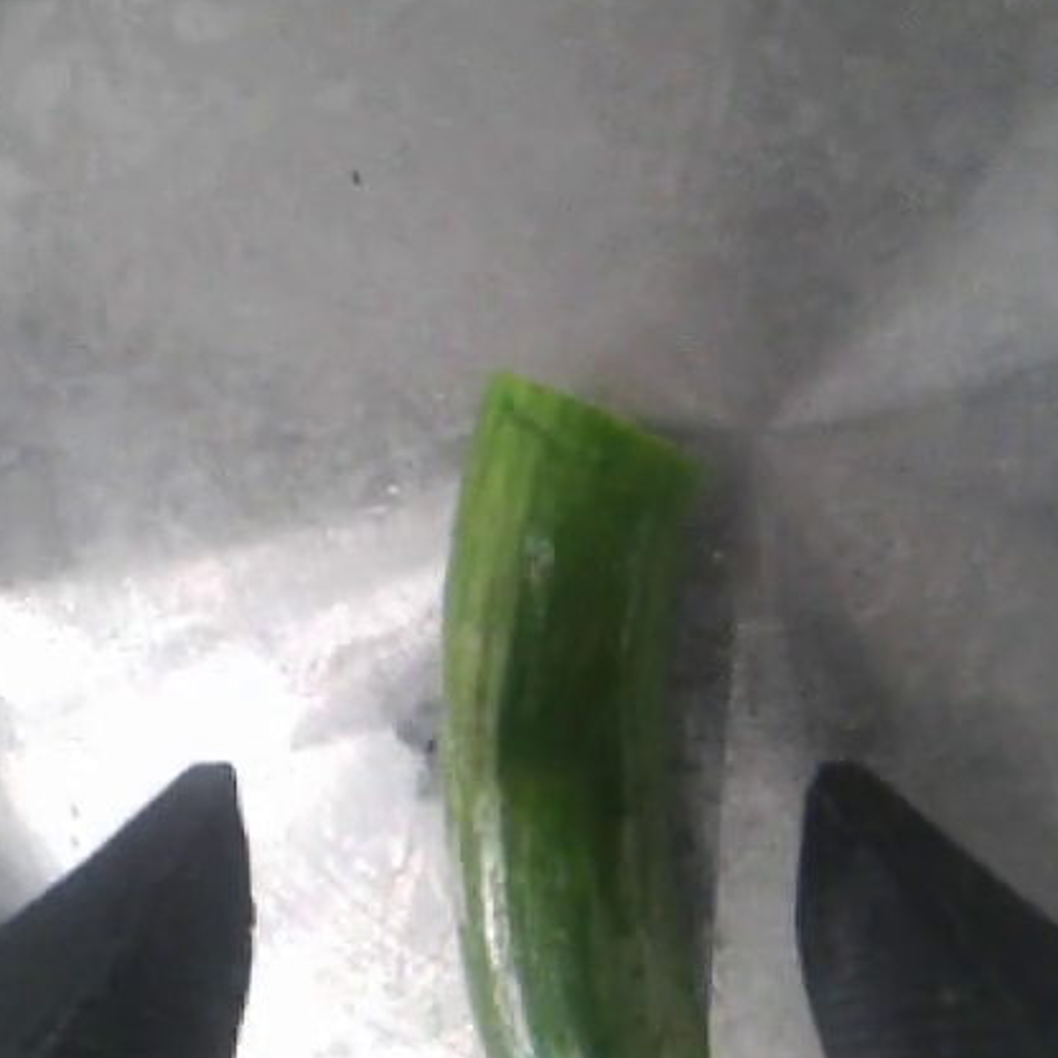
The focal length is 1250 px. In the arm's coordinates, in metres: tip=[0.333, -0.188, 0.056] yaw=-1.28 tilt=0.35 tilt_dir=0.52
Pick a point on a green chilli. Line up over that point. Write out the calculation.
Green chilli: at (576, 782)
Where the gripper would land: (529, 844)
Offset right in the image ≈ 0.005 m
Offset up in the image ≈ 0.006 m
Image right, in the arm's axes = (cos(yaw), sin(yaw)) = (cos(-1.28), sin(-1.28)) = (0.287, -0.958)
Image up, in the arm's axes = (-sin(yaw), cos(yaw)) = (0.958, 0.287)
Move = offset right · image right + offset up · image up = 0.005 · (0.287, -0.958) + 0.006 · (0.958, 0.287) = (0.007, -0.003) m
Target = tip + move = (0.333, -0.188) + (0.007, -0.003) = (0.340, -0.191) m
Distance to move = √(0.007² + (-0.003)²) = 0.008 m
Lined up before moving (within 0.02 m)? 0.008 < 0.02, so yes
